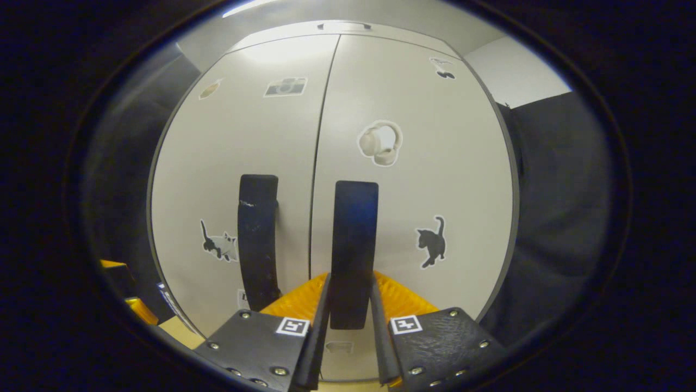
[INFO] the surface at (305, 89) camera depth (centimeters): 16
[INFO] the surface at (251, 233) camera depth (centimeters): 11
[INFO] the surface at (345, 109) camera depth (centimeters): 16
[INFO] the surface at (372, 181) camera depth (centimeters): 15
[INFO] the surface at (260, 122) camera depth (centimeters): 15
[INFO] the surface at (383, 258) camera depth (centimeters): 15
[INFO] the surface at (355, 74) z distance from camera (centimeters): 16
